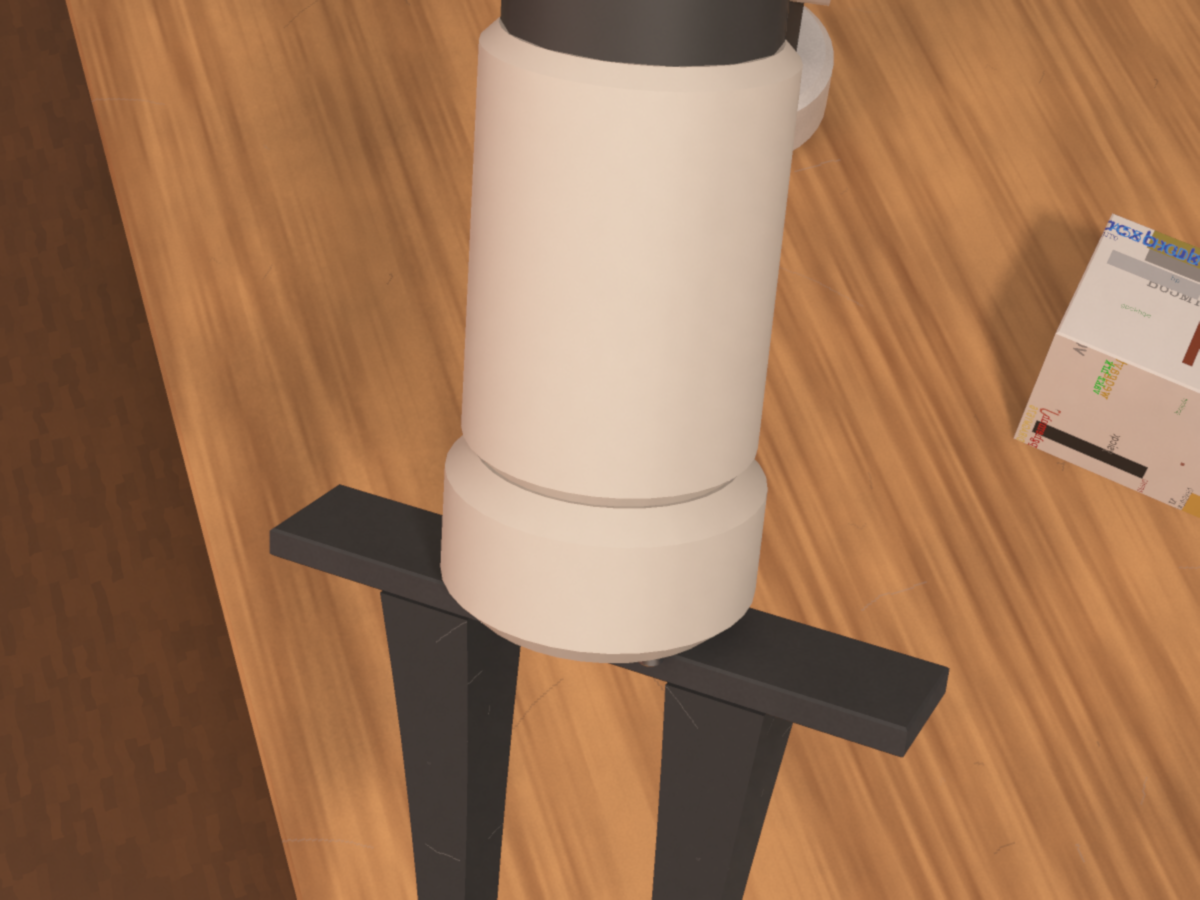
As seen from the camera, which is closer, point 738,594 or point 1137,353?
point 738,594

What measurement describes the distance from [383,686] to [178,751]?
0.916m

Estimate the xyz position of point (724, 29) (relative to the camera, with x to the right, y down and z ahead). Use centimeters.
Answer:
(1.9, -6.3, 29.4)

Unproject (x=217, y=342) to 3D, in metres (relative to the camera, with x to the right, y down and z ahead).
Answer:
(-0.157, -0.044, 0.802)

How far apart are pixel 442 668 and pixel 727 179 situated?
0.116 meters

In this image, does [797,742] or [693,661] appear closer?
[693,661]

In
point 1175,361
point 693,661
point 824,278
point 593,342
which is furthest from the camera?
point 824,278

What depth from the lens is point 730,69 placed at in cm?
29.7

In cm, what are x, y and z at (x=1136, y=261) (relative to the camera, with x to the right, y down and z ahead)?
(20.2, -7.1, 73.6)

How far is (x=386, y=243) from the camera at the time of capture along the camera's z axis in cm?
82.9

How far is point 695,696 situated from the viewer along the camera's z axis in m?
0.341

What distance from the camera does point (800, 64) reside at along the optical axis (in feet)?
1.024

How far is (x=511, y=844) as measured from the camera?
2.291 ft

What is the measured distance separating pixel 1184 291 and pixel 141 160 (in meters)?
0.439

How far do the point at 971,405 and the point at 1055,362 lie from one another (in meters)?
0.066

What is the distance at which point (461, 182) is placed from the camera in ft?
2.775

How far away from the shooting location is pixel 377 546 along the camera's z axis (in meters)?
0.369

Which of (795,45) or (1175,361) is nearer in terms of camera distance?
(1175,361)

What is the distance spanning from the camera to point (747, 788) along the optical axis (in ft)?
1.133

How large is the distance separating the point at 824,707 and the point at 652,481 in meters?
0.049

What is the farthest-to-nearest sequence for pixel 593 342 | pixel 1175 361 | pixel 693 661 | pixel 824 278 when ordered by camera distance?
1. pixel 824 278
2. pixel 1175 361
3. pixel 693 661
4. pixel 593 342

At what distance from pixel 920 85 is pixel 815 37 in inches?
2.46

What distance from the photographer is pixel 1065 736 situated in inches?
28.46
